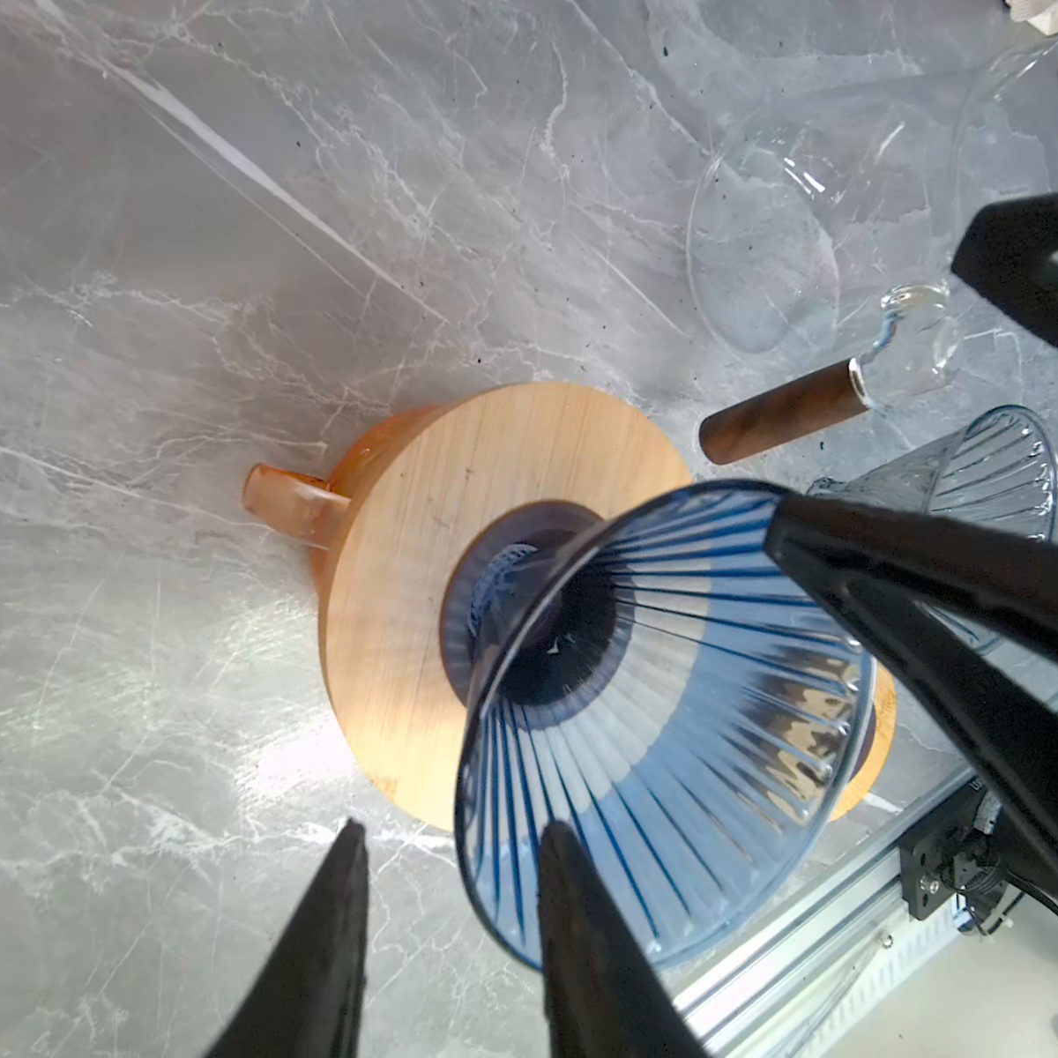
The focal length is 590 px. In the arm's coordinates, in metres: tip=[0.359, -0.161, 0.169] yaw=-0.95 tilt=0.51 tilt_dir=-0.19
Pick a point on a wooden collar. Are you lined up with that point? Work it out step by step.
Wooden collar: at (412, 570)
Where the gripper would land: (363, 709)
Error right in the picture ~ 0.013 m
Error up in the picture ~ 0.031 m
Picture right, in the arm's axes = (cos(yaw), sin(yaw)) = (cos(-0.95), sin(-0.95)) = (0.582, -0.813)
Picture up, in the arm's axes = (-sin(yaw), cos(yaw)) = (0.813, 0.582)
Move = error right * picture right + error up * picture up = 0.013 * (0.582, -0.813) + 0.031 * (0.813, 0.582) = (0.033, 0.007) m
Goal = tip + move = (0.359, -0.161) + (0.033, 0.007) = (0.392, -0.154) m
Distance to move = sqrt(0.033**2 + 0.007**2) = 0.034 m
Lined up (within 0.02 m)? 0.034 >= 0.02, so no
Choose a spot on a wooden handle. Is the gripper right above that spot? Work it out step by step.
Wooden handle: at (779, 421)
Where the gripper would land: (363, 709)
Error right in the picture ~ 0.181 m
Error up in the picture ~ 0.068 m
Picture right, in the arm's axes = (cos(yaw), sin(yaw)) = (cos(-0.95), sin(-0.95)) = (0.582, -0.813)
Picture up, in the arm's axes = (-sin(yaw), cos(yaw)) = (0.813, 0.582)
Move = error right * picture right + error up * picture up = 0.181 * (0.582, -0.813) + 0.068 * (0.813, 0.582) = (0.161, -0.108) m
Goal = tip + move = (0.359, -0.161) + (0.161, -0.108) = (0.520, -0.269) m
Distance to move = sqrt(0.161**2 + (-0.108)**2) = 0.194 m
Lined up (within 0.02 m)? 0.194 >= 0.02, so no
